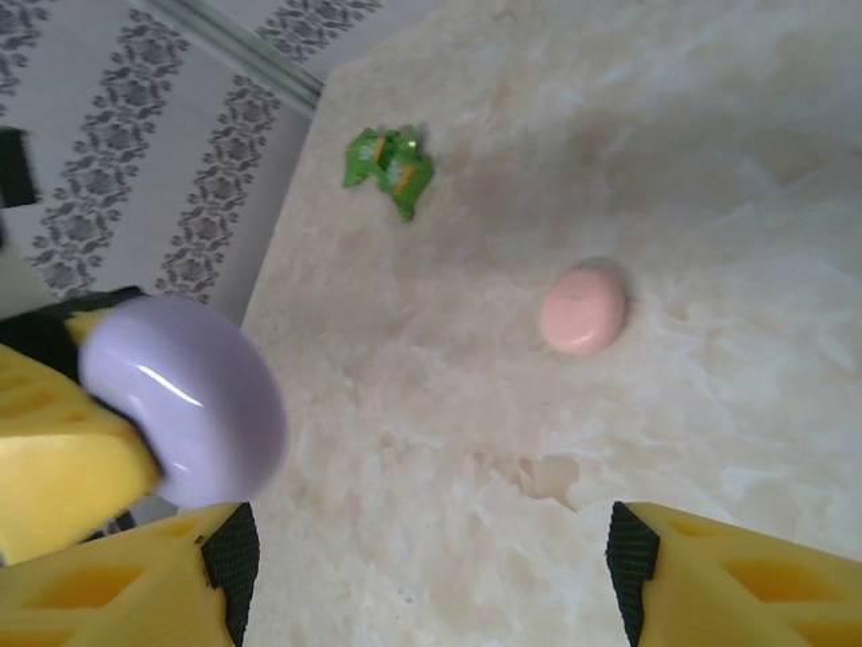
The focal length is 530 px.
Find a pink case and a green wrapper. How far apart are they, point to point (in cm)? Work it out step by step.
Pink case: pixel (582, 307), depth ≈ 28.1 cm
Green wrapper: pixel (388, 166), depth ≈ 49.2 cm
Difference in the image plane ≈ 18.4 cm
Depth difference = 49.2 − 28.1 = 21.1 cm
Straight-line distance = √(difference in the image plane² + depth difference²) = √(18.4² + 21.1²) = 28.0 cm
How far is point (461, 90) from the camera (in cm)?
47.4
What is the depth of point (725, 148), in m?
0.271
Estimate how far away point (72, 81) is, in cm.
60.3
